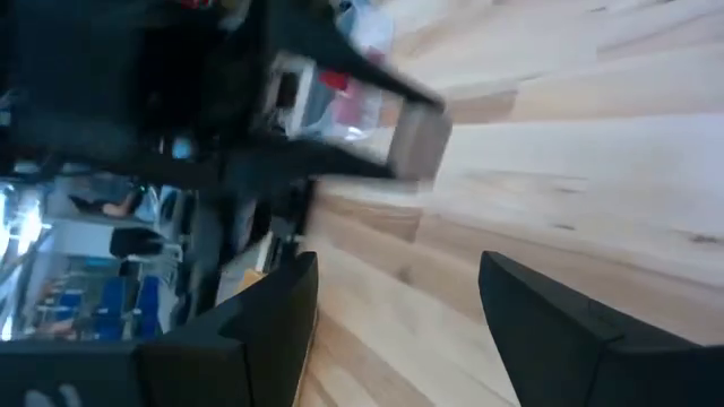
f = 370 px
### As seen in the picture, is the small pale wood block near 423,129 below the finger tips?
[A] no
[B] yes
A

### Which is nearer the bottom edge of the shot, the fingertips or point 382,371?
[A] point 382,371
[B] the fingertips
A

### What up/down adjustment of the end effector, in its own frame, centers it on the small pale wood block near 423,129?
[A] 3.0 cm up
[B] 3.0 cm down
A

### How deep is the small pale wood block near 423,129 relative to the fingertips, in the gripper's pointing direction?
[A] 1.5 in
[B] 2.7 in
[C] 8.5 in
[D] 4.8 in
B

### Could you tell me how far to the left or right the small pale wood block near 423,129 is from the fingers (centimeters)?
1.5 cm to the right.

